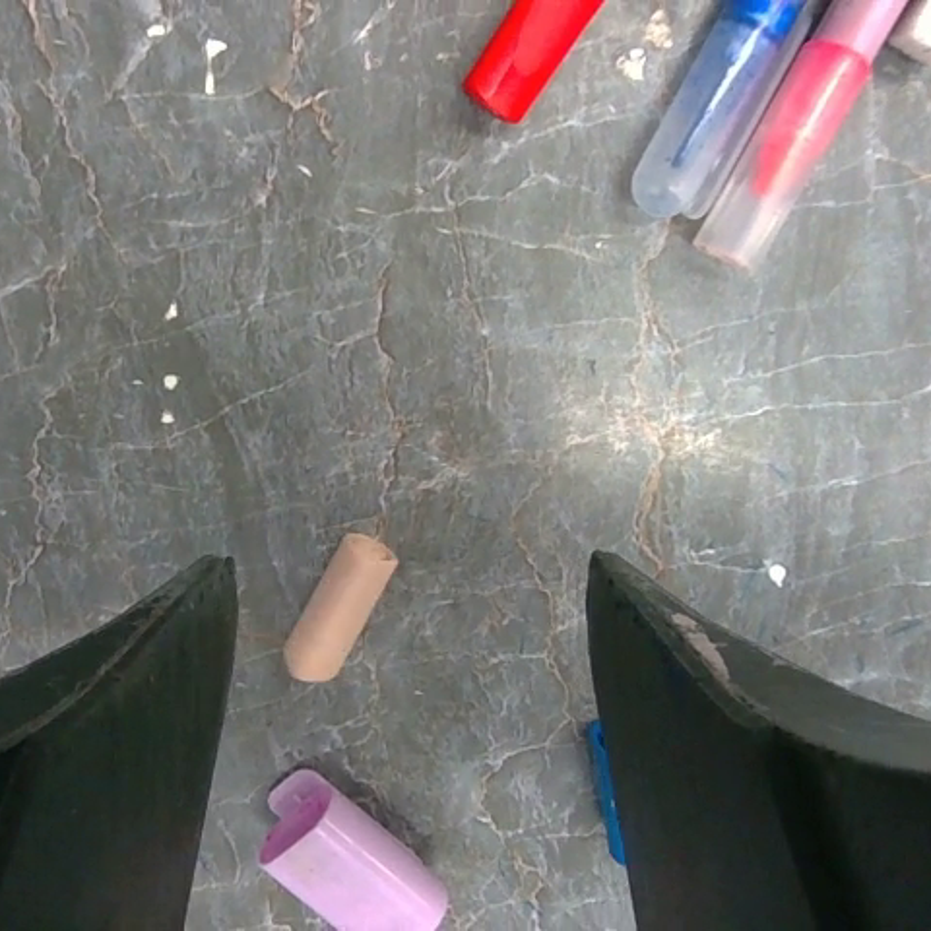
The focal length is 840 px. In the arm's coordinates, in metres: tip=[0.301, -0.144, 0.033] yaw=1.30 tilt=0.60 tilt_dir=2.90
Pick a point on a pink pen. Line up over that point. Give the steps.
Pink pen: at (827, 78)
Going straight down, the gripper lands at: (413, 524)
Gap right in the image ≈ 0.071 m
Gap up in the image ≈ 0.083 m
Image right, in the arm's axes = (cos(yaw), sin(yaw)) = (cos(1.30), sin(1.30)) = (0.267, 0.964)
Image up, in the arm's axes = (-sin(yaw), cos(yaw)) = (-0.964, 0.267)
Move = gap right * image right + gap up * image up = 0.071 * (0.267, 0.964) + 0.083 * (-0.964, 0.267) = (-0.061, 0.091) m
New position = tip + move = (0.301, -0.144) + (-0.061, 0.091) = (0.240, -0.053) m
Length of the move = sqrt((-0.061)^2 + 0.091^2) = 0.110 m
Lined up to begin with (within 0.02 m)? 0.110 >= 0.02, so no
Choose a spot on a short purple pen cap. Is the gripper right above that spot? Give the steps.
Short purple pen cap: at (330, 854)
Going straight down, the gripper lands at: (413, 524)
Gap right in the image ≈ -0.018 m
Gap up in the image ≈ -0.068 m
Image right, in the arm's axes = (cos(yaw), sin(yaw)) = (cos(1.30), sin(1.30)) = (0.267, 0.964)
Image up, in the arm's axes = (-sin(yaw), cos(yaw)) = (-0.964, 0.267)
Move = gap right * image right + gap up * image up = -0.018 * (0.267, 0.964) + (-0.068) * (-0.964, 0.267) = (0.061, -0.036) m
New position = tip + move = (0.301, -0.144) + (0.061, -0.036) = (0.362, -0.180) m
Length of the move = sqrt(0.061^2 + (-0.036)^2) = 0.071 m
Lined up (within 0.02 m)? 0.071 >= 0.02, so no
